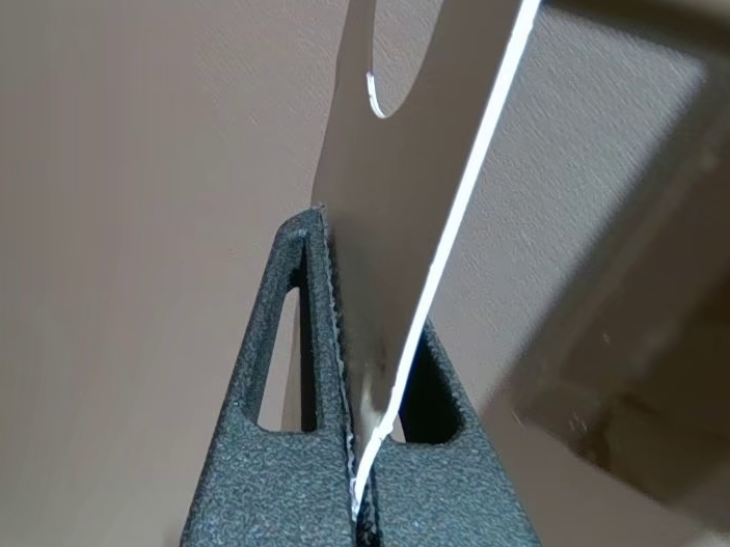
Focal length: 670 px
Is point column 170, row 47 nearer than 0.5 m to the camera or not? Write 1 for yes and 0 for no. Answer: 1
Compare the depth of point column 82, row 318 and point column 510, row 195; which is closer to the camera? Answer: point column 510, row 195
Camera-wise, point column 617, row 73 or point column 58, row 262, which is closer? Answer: point column 617, row 73
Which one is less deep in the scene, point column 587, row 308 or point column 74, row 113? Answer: point column 587, row 308
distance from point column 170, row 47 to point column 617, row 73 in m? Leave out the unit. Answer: 0.141
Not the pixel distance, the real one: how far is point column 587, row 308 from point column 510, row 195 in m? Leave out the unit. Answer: 0.038
